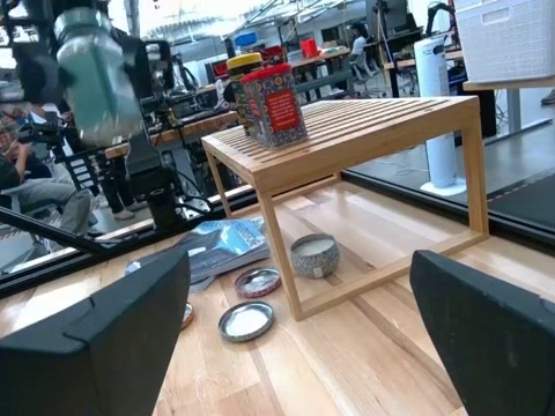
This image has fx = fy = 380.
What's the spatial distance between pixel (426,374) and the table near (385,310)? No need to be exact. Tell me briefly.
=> Somewhere around 9 cm.
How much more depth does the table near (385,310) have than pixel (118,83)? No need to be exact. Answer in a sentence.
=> My estimate is 6 cm.
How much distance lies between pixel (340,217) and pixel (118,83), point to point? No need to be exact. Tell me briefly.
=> roughly 39 cm
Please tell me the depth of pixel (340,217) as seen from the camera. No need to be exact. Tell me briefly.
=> Depth: 60 cm.
